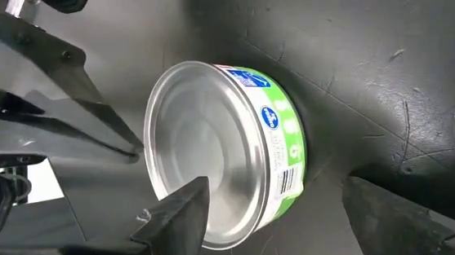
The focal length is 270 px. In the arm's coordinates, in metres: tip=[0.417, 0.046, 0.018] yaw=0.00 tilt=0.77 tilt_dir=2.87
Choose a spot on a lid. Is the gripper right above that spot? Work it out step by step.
Lid: at (203, 139)
Spot straight below the gripper: (284, 190)
Error right in the image ≈ -0.032 m
Error up in the image ≈ 0.019 m
Image right, in the arm's axes = (cos(yaw), sin(yaw)) = (cos(0.00), sin(0.00)) = (1.000, 0.000)
Image up, in the arm's axes = (-sin(yaw), cos(yaw)) = (0.000, 1.000)
Move = error right × image right + error up × image up = -0.032 × (1.000, 0.000) + 0.019 × (0.000, 1.000) = (-0.032, 0.019) m
Target = tip + move = (0.417, 0.046) + (-0.032, 0.019) = (0.385, 0.065) m
Length of the move = √((-0.032)² + 0.019²) = 0.037 m
Lined up (within 0.02 m)? 0.037 ≥ 0.02, so no
